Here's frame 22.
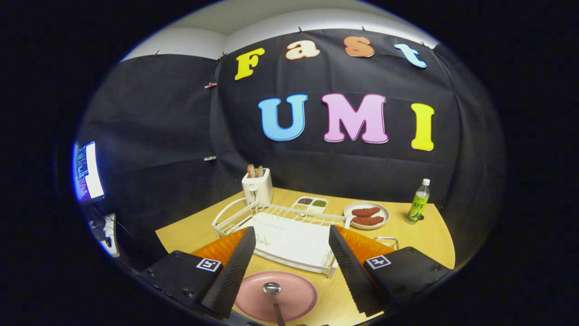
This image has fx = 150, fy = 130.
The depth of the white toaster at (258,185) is 655 mm.
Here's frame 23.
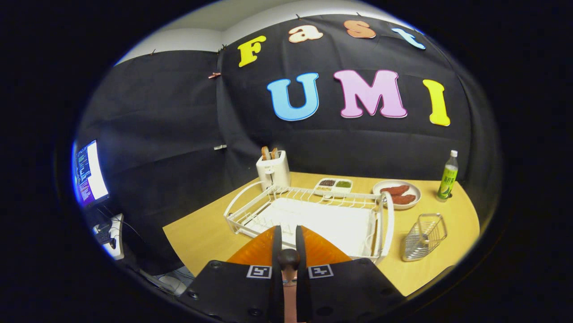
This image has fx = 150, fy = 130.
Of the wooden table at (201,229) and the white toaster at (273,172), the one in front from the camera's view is the wooden table.
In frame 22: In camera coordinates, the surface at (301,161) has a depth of 863 mm.
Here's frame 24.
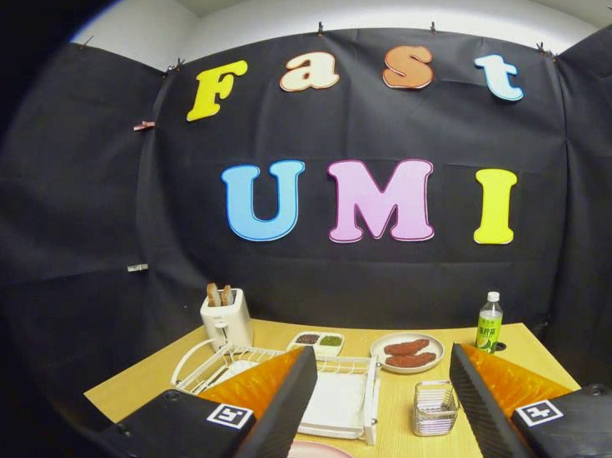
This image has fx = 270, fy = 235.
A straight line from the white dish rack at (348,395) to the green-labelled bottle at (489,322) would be 386 mm long.
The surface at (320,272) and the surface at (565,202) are 988 mm apart.
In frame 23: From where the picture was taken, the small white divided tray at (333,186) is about 628 mm away.
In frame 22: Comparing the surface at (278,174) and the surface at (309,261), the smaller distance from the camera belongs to the surface at (309,261).
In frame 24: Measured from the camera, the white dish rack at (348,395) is 482 mm away.
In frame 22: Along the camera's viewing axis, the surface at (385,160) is 678 mm out.
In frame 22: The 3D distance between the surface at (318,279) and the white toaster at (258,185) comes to 503 mm.
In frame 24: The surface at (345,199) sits 894 mm from the camera.
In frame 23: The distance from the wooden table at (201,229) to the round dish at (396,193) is 744 mm.
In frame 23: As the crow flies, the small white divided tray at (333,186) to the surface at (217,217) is 512 mm.
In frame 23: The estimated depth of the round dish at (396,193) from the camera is 442 mm.
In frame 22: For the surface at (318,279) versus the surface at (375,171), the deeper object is the surface at (375,171).
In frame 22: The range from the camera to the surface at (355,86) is 630 mm.
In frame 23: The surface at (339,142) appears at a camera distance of 726 mm.
